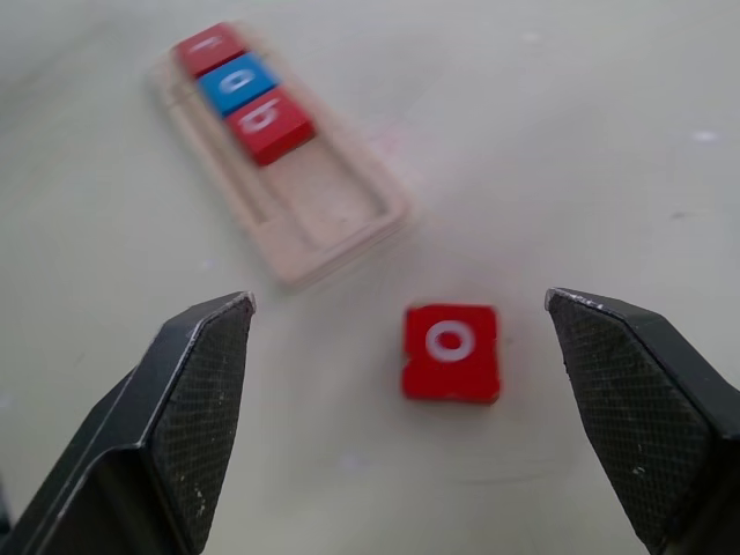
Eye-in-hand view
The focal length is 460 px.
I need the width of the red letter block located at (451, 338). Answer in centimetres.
2.8 cm
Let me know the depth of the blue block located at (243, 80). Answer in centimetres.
22.5 cm
